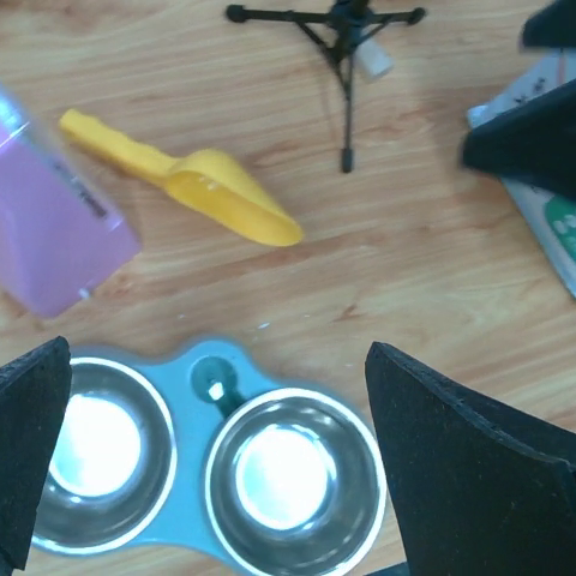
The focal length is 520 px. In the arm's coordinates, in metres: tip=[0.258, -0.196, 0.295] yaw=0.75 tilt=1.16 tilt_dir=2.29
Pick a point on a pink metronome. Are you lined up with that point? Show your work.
Pink metronome: at (53, 237)
Where the gripper would land, going straight down: (193, 403)
Error right in the image ≈ -0.095 m
Error up in the image ≈ 0.099 m
Image right, in the arm's axes = (cos(yaw), sin(yaw)) = (cos(0.75), sin(0.75)) = (0.732, 0.682)
Image up, in the arm's axes = (-sin(yaw), cos(yaw)) = (-0.682, 0.732)
Move = error right × image right + error up × image up = -0.095 × (0.732, 0.682) + 0.099 × (-0.682, 0.732) = (-0.137, 0.008) m
New position = tip + move = (0.258, -0.196) + (-0.137, 0.008) = (0.121, -0.188) m
Distance to move = √((-0.137)² + 0.008²) = 0.137 m
Lined up (within 0.02 m)? 0.137 ≥ 0.02, so no
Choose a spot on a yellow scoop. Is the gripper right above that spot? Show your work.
Yellow scoop: at (201, 179)
Where the gripper would land, going straight down: (193, 403)
Error right in the image ≈ 0.002 m
Error up in the image ≈ 0.176 m
Image right, in the arm's axes = (cos(yaw), sin(yaw)) = (cos(0.75), sin(0.75)) = (0.732, 0.682)
Image up, in the arm's axes = (-sin(yaw), cos(yaw)) = (-0.682, 0.732)
Move = error right × image right + error up × image up = 0.002 × (0.732, 0.682) + 0.176 × (-0.682, 0.732) = (-0.119, 0.130) m
New position = tip + move = (0.258, -0.196) + (-0.119, 0.130) = (0.139, -0.066) m
Distance to move = √((-0.119)² + 0.130²) = 0.176 m
Lined up (within 0.02 m)? 0.176 ≥ 0.02, so no
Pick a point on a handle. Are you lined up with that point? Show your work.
Handle: at (99, 138)
Where the gripper would land, going straight down: (193, 403)
Error right in the image ≈ -0.086 m
Error up in the image ≈ 0.218 m
Image right, in the arm's axes = (cos(yaw), sin(yaw)) = (cos(0.75), sin(0.75)) = (0.732, 0.682)
Image up, in the arm's axes = (-sin(yaw), cos(yaw)) = (-0.682, 0.732)
Move = error right × image right + error up × image up = -0.086 × (0.732, 0.682) + 0.218 × (-0.682, 0.732) = (-0.212, 0.101) m
New position = tip + move = (0.258, -0.196) + (-0.212, 0.101) = (0.046, -0.095) m
Distance to move = √((-0.212)² + 0.101²) = 0.235 m
Lined up (within 0.02 m)? 0.235 ≥ 0.02, so no
